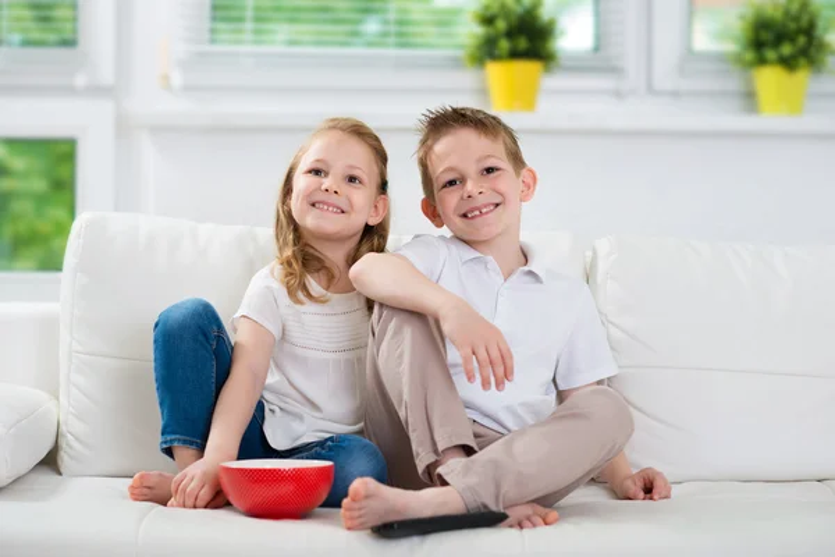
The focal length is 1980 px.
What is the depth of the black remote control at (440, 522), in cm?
254.8
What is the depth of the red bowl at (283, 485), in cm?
261.6
